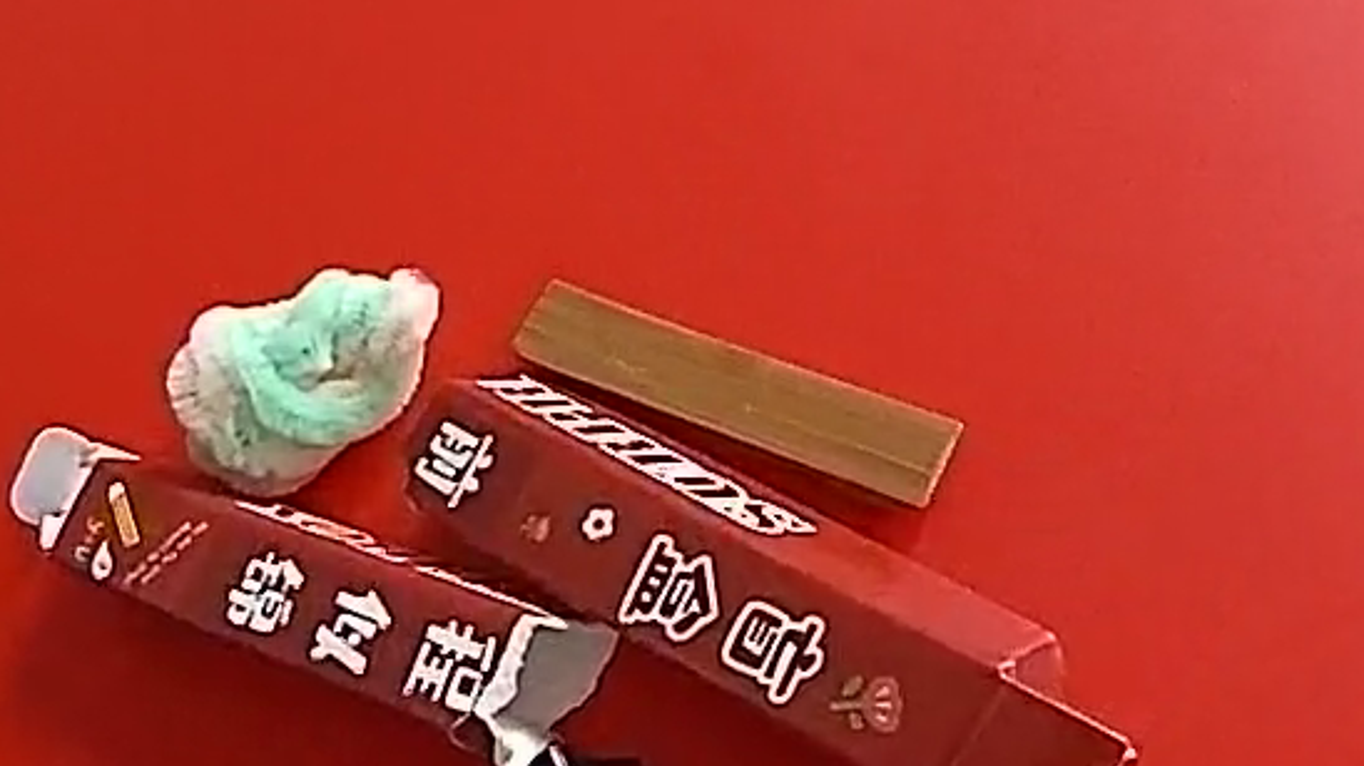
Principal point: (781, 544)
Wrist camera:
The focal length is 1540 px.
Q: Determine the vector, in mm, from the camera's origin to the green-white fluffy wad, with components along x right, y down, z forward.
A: (-63, -15, 193)
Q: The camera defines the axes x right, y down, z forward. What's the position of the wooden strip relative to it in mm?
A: (-5, -12, 189)
